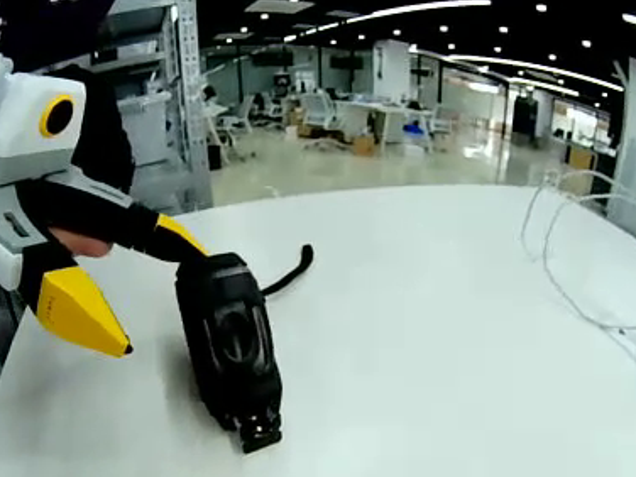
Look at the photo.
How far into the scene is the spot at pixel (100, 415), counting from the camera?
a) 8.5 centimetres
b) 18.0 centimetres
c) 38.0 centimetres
b
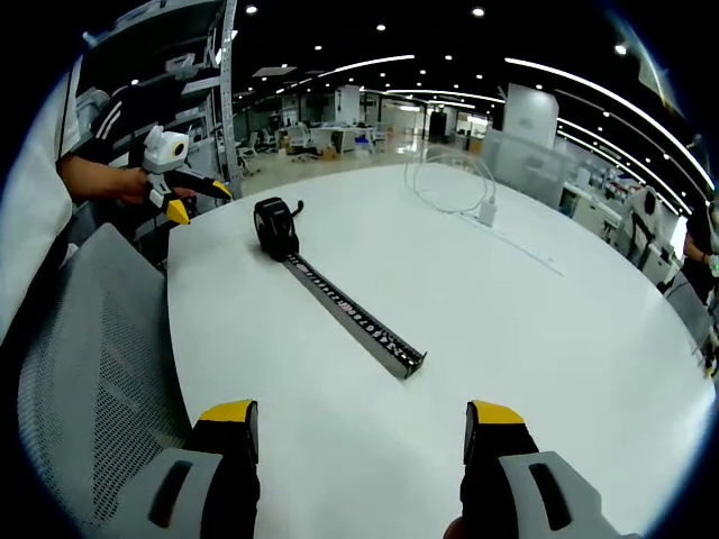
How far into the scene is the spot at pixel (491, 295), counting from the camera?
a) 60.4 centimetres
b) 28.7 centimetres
b
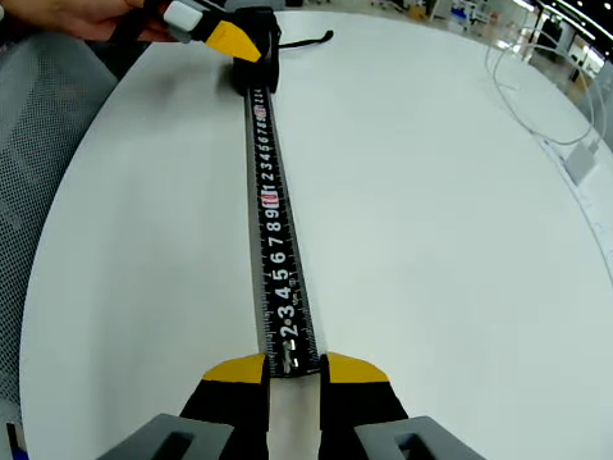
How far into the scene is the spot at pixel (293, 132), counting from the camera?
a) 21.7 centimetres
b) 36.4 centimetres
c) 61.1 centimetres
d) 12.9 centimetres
a
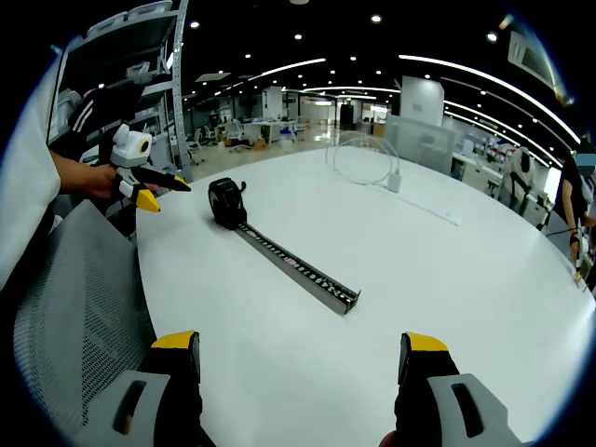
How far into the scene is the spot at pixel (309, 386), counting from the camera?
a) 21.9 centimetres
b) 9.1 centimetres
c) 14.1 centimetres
c
